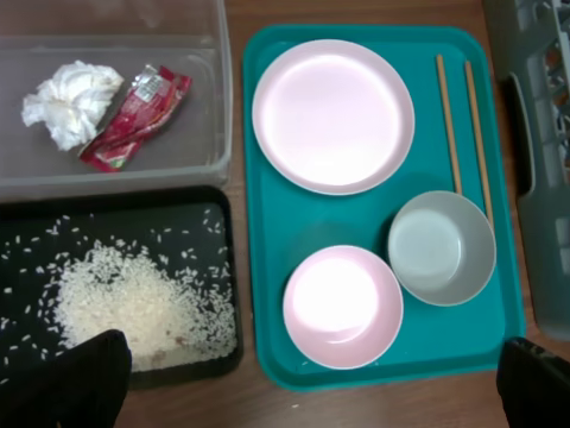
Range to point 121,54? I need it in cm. 44.9
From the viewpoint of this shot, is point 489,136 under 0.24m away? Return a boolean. False
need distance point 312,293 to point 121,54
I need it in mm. 342
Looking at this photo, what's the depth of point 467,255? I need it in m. 0.424
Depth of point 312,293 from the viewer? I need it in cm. 40.7
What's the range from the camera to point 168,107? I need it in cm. 42.3
